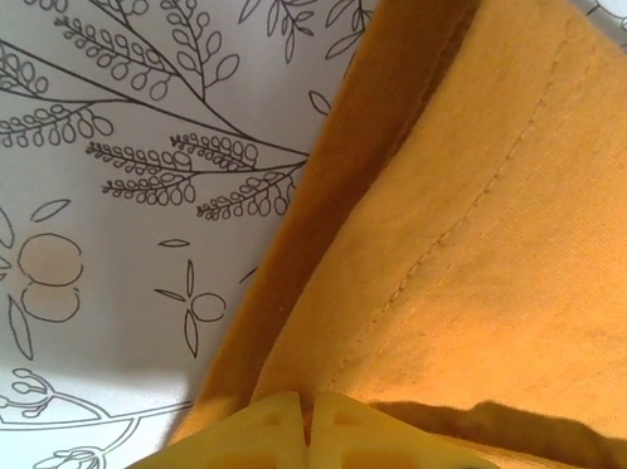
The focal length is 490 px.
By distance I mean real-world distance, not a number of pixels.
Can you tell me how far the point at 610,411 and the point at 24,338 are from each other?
0.461 feet

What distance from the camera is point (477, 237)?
97 millimetres

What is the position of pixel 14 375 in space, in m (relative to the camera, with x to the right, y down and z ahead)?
(-0.056, 0.027, 0.089)

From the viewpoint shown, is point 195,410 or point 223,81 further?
point 195,410

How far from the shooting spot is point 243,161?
0.087 meters

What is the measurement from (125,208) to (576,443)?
128mm

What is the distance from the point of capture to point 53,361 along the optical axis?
0.091 metres

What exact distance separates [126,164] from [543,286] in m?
0.088

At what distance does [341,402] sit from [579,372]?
7.0 centimetres

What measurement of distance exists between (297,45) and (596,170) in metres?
0.064

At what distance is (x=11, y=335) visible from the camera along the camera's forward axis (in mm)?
87

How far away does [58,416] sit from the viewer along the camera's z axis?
0.095 meters

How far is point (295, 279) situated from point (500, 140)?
0.046 metres

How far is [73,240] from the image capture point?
0.274 feet

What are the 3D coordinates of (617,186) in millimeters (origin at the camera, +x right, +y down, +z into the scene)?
(62, -10, 102)

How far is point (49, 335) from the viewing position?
0.291 feet

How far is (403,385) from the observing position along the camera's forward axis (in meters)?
0.107

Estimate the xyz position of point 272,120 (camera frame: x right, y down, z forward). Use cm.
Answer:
(-0.7, -2.0, 8.6)

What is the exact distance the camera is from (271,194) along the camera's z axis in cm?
9.1

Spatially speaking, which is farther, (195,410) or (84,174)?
(195,410)
